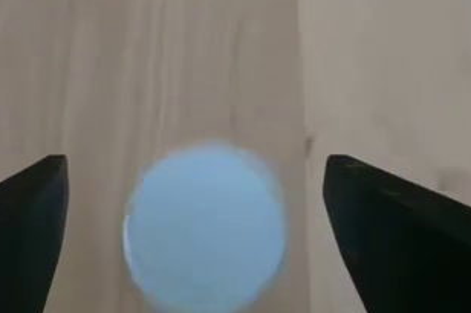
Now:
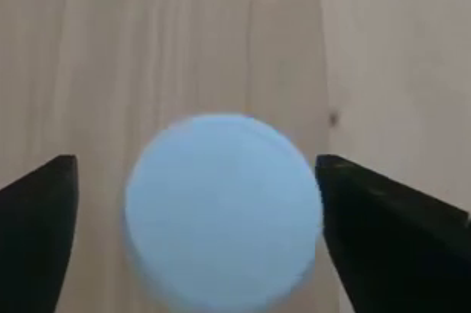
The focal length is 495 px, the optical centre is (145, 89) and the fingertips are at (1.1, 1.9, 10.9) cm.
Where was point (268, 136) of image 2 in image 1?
[249, 161]
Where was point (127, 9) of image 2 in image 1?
[127, 50]
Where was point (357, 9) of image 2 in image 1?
[330, 50]
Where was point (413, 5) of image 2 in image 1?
[379, 47]
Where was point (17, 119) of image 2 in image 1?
[28, 144]
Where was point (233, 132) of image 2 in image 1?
[219, 158]
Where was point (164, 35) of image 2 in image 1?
[160, 73]
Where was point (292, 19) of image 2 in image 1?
[273, 58]
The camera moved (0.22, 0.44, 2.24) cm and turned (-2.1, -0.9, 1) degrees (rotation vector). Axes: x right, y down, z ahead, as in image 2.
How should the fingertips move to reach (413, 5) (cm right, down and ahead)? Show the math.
In image 1: (379, 47)
Lens distortion: small
Corrected for the turn = (379, 47) rotated by (2.1, 0.9, -1) degrees = (389, 24)
Disparity in x = 389 - 413 = -24 px
Pixels from centre = 389 - 145 = 244 px
Depth = (focal length · move right - pixels from centre · move ahead) / disparity = (495 · 0.22 - 244 · 2.24) / (-24) = (108.9 - 546.56) / (-24) = -437.66 / (-24) = 18.2 cm
Right of the camera = (x - centre x) · depth / focal length = (413 - 145) · 18.2 / 495 = 9.9 cm
Down from the camera = (y - centre y) · depth / focal length = (5 - 89) · 18.2 / 495 = -3.1 cm
Offset = (right, down, depth) - fingertips = (9.9, -3.1, 18.2) - (1.1, 1.9, 10.9) = (8.8, -5.0, 7.3) cm
Is that point where the fingertips would close? no
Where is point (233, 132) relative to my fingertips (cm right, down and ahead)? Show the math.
In image 1: (219, 158)
Lens distortion: small, but there's too little parallax to triangulate reliably
Estimated depth ≈ 9.0 cm
Right of the camera = (x - centre x) · depth / focal length = (233 - 145) · 9.0 / 495 = 1.6 cm
Down from the camera = (y - centre y) · depth / focal length = (132 - 89) · 9.0 / 495 = 0.8 cm
Offset = (right, down, depth) - fingertips = (1.6, 0.8, 9.0) - (1.1, 1.9, 10.9) = (0.5, -1.1, -1.9) cm
Is that point where the fingertips would close? maybe
